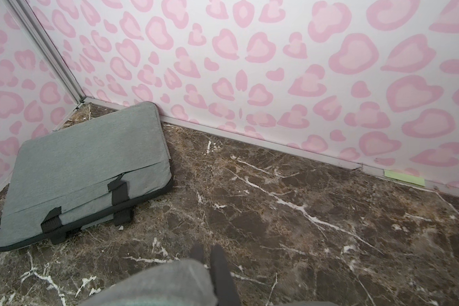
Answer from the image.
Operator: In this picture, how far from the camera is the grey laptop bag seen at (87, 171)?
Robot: 54.6 centimeters.
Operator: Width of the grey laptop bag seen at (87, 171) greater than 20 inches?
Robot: No.
